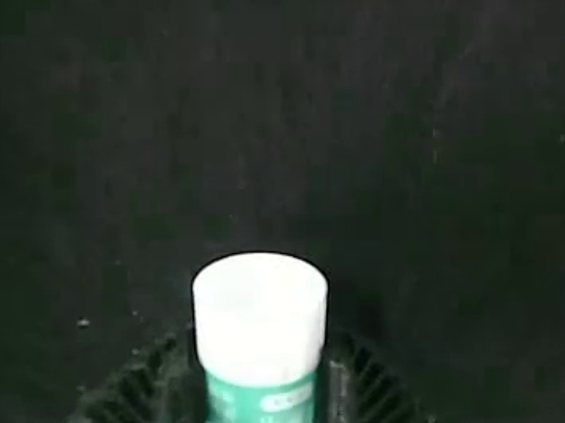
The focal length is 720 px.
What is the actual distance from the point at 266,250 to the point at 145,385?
0.106 feet

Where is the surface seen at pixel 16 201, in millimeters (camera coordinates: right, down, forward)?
(-47, -2, 131)

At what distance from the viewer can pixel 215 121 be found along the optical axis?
0.125 metres

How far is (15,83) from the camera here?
0.416 ft

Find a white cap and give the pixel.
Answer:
(260, 318)

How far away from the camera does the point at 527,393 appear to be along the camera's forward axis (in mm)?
131

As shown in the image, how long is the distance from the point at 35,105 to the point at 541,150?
0.285 feet

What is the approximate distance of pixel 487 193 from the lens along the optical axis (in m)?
0.123

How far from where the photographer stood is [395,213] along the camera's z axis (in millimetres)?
126

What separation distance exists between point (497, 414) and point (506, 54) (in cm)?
6.6

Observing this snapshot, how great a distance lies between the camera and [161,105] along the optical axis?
0.126 metres

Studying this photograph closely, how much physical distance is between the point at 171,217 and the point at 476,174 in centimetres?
5.4

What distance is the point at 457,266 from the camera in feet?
0.416

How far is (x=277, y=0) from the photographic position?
12.0cm

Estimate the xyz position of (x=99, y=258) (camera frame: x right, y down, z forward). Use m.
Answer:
(-0.033, 0.009, 0.133)
